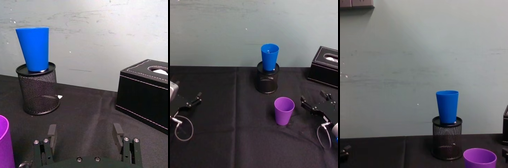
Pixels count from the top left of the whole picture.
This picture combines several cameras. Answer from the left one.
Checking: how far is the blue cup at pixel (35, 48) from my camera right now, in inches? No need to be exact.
about 10in
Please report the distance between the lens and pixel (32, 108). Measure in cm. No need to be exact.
about 30cm
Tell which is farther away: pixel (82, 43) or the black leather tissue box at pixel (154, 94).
pixel (82, 43)
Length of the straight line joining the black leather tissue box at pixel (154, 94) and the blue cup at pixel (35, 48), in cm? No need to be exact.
about 23cm
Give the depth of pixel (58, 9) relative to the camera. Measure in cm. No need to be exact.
about 62cm
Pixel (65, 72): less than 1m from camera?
yes
